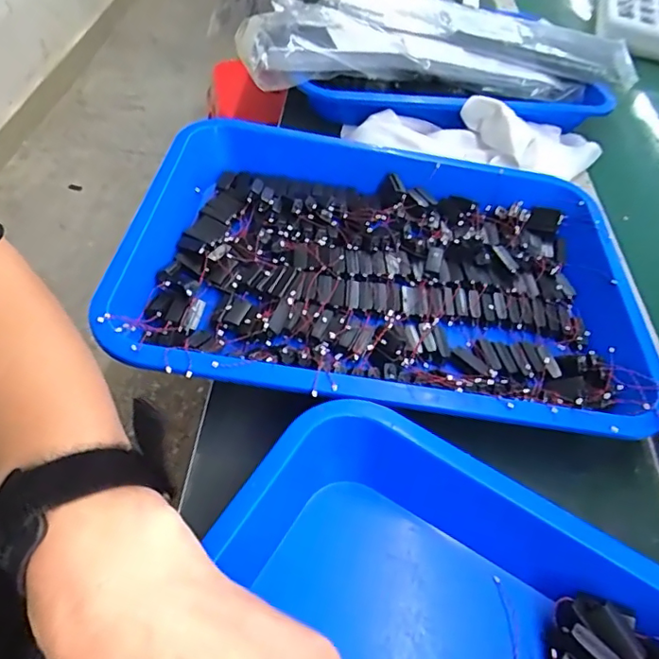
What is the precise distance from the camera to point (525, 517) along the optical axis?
0.918 ft

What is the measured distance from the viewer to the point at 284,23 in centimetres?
52.5

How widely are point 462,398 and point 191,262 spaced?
22.0 cm

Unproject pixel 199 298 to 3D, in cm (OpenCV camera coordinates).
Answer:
(-9.2, -2.3, 37.9)

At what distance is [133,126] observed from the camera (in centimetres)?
167.2

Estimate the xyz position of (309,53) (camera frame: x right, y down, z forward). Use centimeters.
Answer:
(-1.9, -26.8, 51.4)

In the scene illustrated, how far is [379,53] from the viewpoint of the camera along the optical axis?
0.54 meters

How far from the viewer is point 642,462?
0.35m

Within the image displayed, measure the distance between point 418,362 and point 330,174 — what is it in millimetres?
205

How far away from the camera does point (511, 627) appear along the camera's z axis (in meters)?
0.28

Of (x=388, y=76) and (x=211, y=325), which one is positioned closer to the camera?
(x=211, y=325)

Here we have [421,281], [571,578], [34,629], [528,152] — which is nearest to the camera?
[34,629]

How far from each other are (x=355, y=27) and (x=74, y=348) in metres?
0.45

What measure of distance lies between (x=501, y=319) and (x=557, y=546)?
0.580 feet

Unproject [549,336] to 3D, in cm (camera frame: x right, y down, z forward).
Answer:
(16.7, 0.5, 40.2)

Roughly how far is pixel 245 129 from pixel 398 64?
199 mm

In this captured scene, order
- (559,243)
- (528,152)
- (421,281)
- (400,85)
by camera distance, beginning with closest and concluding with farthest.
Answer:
(421,281) → (559,243) → (528,152) → (400,85)

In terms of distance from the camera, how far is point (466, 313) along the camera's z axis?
1.326 ft

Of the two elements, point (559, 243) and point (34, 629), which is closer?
point (34, 629)

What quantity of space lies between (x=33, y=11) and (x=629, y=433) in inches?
70.61

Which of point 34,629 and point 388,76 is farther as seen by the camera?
point 388,76

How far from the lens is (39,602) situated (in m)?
0.18

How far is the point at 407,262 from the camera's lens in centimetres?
42.5
